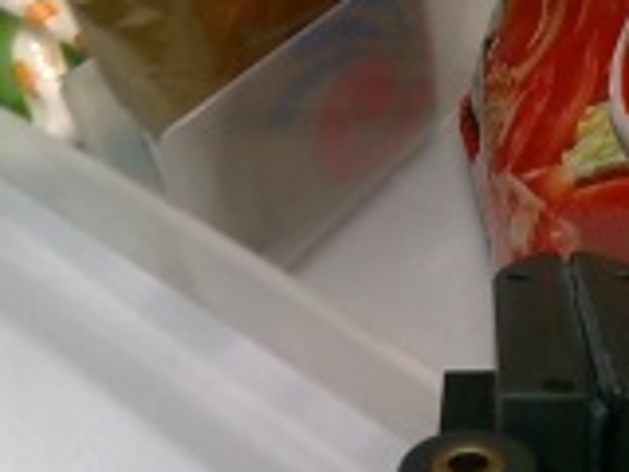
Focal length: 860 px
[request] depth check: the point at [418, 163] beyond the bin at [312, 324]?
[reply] yep
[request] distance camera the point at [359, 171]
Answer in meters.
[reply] Along the camera's viewing axis, the point at [359, 171] is 0.226 m out.
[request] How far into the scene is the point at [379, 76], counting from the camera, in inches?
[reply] Looking through the camera, the point at [379, 76] is about 8.3 in away.
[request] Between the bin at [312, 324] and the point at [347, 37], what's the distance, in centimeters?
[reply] The straight-line distance between the bin at [312, 324] and the point at [347, 37] is 6.9 cm.
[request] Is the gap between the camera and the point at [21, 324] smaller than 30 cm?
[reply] yep
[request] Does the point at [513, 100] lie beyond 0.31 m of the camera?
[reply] nope
